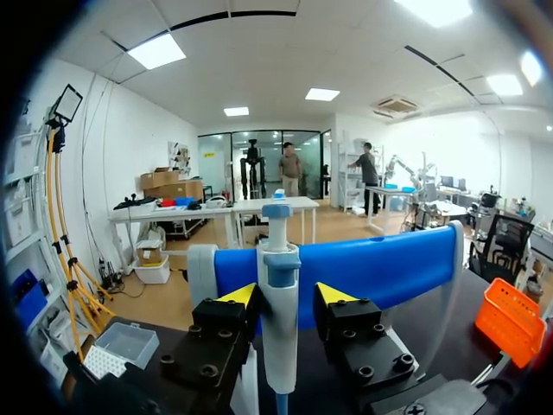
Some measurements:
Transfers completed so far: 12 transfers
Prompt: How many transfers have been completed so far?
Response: So far, 12 transfers have been completed.

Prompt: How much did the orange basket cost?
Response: I can't tell what the orange basket cost from the photo.

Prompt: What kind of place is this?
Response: It is a bright indoor lab or workshop with white walls, tables and ceiling lights.

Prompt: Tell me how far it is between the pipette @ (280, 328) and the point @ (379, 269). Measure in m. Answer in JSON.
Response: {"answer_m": 0.09}

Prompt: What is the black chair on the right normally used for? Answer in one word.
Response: Sitting

